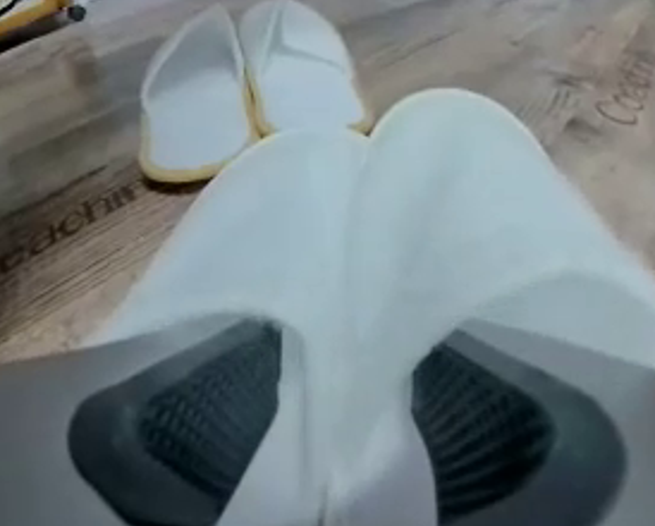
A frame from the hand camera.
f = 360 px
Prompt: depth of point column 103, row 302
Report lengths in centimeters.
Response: About 15.7 centimeters from the camera.

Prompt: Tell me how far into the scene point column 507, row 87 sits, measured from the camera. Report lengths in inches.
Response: Around 9.7 inches.

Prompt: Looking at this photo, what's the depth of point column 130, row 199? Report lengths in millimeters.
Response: It's 199 millimeters away.

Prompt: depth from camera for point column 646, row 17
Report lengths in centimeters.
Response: About 35.2 centimeters from the camera.

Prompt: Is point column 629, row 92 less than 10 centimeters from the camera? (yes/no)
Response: No.

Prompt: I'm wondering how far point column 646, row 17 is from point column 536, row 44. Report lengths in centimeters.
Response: I'd say 31.3 centimeters.

